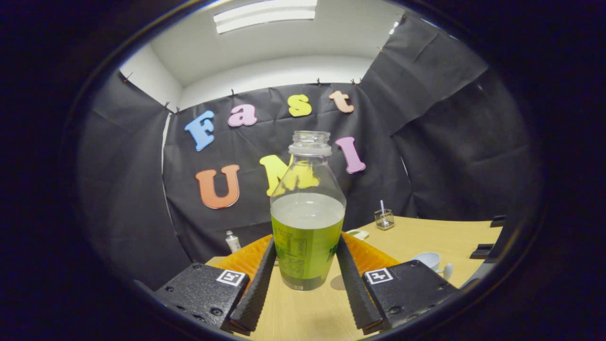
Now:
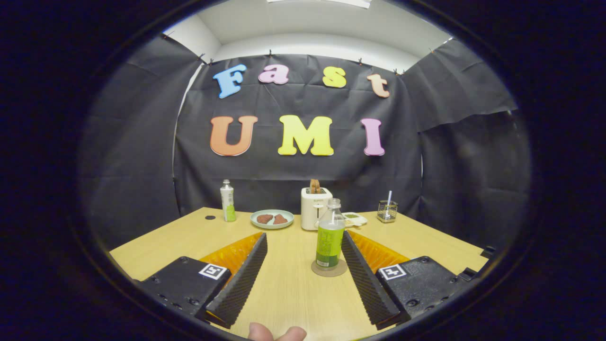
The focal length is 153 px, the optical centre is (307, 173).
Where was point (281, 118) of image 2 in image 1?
[261, 161]
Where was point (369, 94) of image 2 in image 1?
[335, 113]
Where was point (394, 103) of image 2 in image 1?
[360, 115]
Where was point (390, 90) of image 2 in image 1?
[353, 103]
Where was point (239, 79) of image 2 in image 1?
[210, 128]
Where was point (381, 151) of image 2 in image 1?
[362, 166]
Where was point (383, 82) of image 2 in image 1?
[345, 97]
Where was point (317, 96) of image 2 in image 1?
[289, 130]
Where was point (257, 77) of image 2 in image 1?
[227, 122]
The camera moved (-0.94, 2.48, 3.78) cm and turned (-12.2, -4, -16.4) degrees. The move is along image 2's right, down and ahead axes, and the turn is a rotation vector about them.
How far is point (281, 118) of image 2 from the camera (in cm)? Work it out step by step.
Match in image 1: (261, 161)
Lens distortion: too large to triangulate
Depth by eye ≈ 84.0 cm
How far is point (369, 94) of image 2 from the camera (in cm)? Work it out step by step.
Match in image 1: (335, 113)
Lens distortion: too large to triangulate
Depth by eye ≈ 91.7 cm
